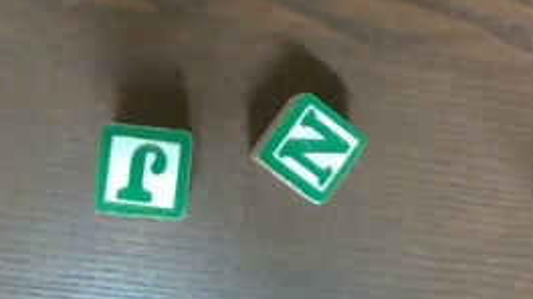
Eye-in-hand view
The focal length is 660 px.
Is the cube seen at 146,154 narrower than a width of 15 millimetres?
nope
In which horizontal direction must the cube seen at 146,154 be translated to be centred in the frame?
right
